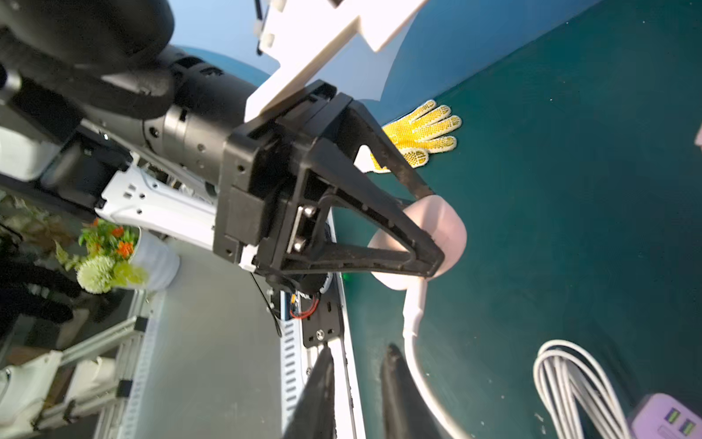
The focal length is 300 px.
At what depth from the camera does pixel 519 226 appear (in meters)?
0.417

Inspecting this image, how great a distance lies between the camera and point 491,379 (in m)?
0.360

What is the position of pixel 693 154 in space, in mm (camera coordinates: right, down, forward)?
(417, -74, 354)

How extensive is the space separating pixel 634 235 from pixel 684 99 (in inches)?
8.03

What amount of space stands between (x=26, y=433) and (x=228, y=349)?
566 millimetres

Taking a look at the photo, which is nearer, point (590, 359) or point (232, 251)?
point (232, 251)

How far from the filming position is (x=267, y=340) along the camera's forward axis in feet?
1.763

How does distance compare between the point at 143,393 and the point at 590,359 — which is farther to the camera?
the point at 143,393

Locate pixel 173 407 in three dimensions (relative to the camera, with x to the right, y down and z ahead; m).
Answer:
(-0.325, 0.319, 0.573)

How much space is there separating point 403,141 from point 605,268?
1.206 ft

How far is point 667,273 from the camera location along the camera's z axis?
323 mm

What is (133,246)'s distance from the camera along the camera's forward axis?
0.665 m

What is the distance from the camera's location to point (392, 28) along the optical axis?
9.3cm

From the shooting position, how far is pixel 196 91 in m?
0.132

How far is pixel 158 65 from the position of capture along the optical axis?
0.130 m

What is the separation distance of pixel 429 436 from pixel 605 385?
358mm

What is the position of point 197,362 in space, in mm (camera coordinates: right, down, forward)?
(-295, 253, 593)

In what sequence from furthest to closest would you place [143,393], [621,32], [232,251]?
[143,393] → [621,32] → [232,251]

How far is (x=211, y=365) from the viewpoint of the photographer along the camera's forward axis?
57.3cm

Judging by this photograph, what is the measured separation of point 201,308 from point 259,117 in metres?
0.646

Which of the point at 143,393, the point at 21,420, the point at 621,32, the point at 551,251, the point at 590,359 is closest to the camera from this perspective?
the point at 590,359

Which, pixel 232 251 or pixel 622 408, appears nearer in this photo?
pixel 232 251

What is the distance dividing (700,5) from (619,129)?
0.792 ft
